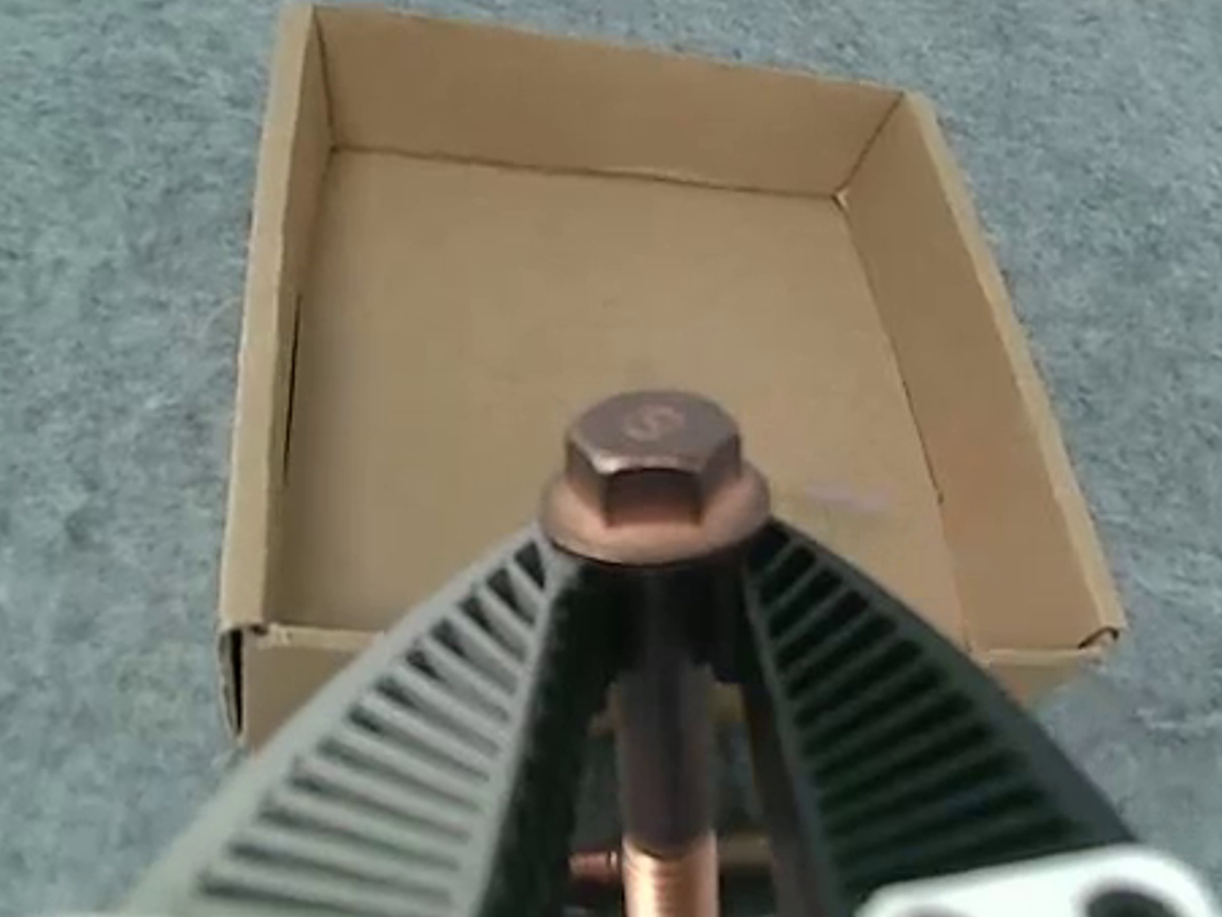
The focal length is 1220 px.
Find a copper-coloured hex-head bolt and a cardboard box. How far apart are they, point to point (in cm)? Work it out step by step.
Copper-coloured hex-head bolt: pixel (655, 488), depth ≈ 10.2 cm
Cardboard box: pixel (517, 225), depth ≈ 30.4 cm
Gap across the image ≈ 7.3 cm
Depth gap = 30.4 − 10.2 = 20.2 cm
Straight-line distance = √(gap across the image² + depth gap²) = √(7.3² + 20.2²) = 21.5 cm
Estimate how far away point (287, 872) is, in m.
0.08
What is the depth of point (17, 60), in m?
0.30
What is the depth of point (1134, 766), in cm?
23.8
